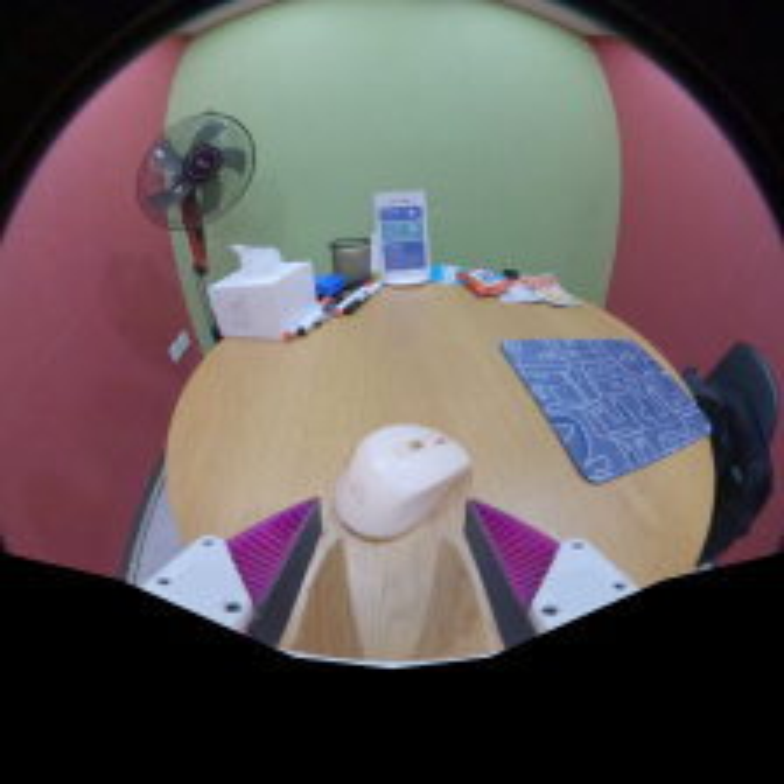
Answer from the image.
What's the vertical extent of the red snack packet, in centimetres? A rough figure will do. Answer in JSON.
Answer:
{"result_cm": 3}
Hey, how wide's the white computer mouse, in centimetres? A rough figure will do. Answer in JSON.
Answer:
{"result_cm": 7}
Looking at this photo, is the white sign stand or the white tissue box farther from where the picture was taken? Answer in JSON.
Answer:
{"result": "white sign stand"}
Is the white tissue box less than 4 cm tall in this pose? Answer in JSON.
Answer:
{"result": false}
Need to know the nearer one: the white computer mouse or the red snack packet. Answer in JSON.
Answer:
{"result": "white computer mouse"}
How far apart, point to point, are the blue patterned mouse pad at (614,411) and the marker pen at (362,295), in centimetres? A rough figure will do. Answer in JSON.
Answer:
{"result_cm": 44}
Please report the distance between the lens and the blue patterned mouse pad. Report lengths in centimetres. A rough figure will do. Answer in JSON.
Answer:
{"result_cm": 29}
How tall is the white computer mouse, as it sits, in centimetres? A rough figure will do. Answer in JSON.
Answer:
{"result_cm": 4}
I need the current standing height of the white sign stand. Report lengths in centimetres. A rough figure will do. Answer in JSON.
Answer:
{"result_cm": 18}
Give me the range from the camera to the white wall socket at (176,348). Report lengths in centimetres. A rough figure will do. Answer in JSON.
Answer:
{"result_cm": 129}
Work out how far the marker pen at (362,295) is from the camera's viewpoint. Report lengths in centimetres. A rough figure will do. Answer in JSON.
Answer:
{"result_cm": 53}
